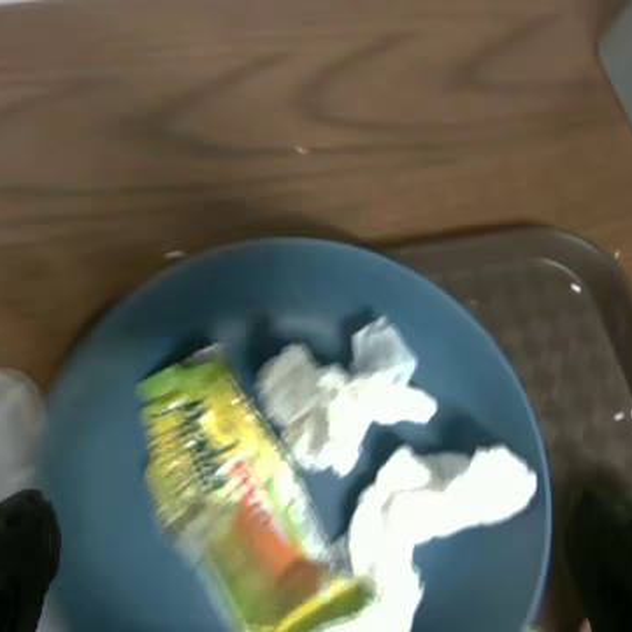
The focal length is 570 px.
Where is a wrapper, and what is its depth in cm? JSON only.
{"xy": [241, 492], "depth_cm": 24.3}
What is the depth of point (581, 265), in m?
0.319
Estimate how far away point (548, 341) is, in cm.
30.6
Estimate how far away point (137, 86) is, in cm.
32.2
